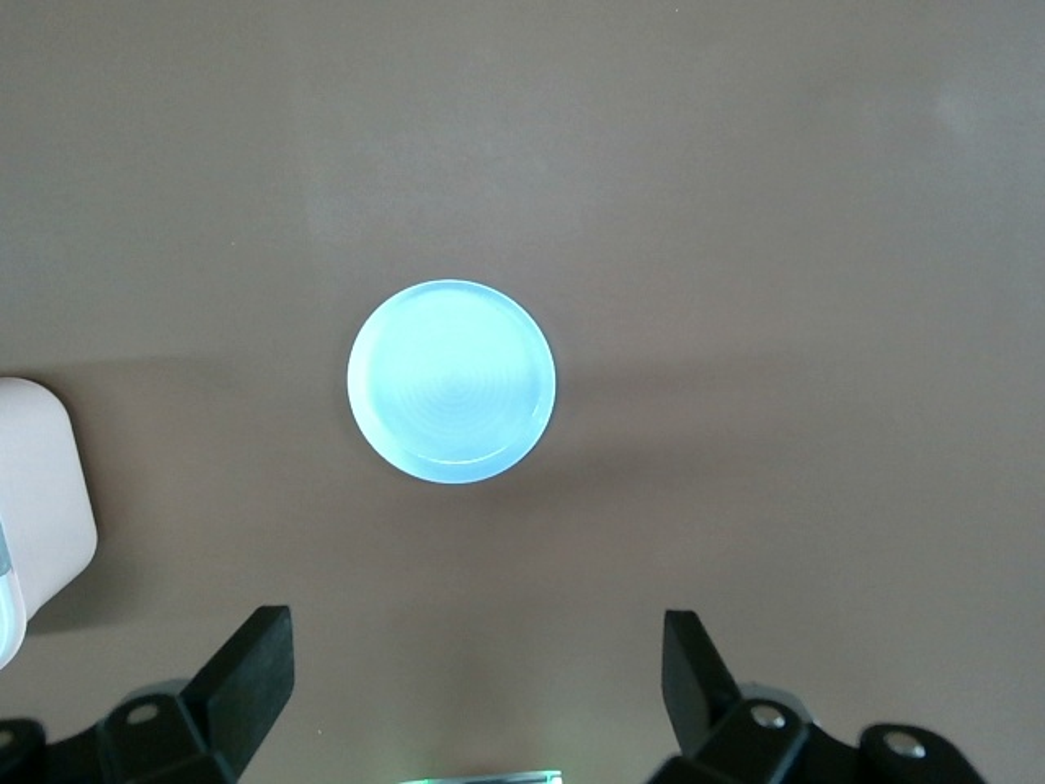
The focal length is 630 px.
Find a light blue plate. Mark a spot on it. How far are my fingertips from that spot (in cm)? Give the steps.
Where the fingertips would meet: at (485, 624), depth ~ 16.4 cm
Light blue plate: at (453, 381), depth ~ 57.6 cm
Ahead = object depth - fingertip depth = 57.6 - 16.4 = 41.2 cm
Right of the fingertips ~ -5.6 cm
Down from the fingertips ~ -7.2 cm
Straight-line distance = sqrt(ahead**2 + right**2 + down**2) = sqrt(41.2**2 + (-5.6)**2 + (-7.2)**2) = 42.2 cm
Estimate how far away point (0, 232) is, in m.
0.547
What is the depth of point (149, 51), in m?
0.519
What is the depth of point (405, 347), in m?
0.569
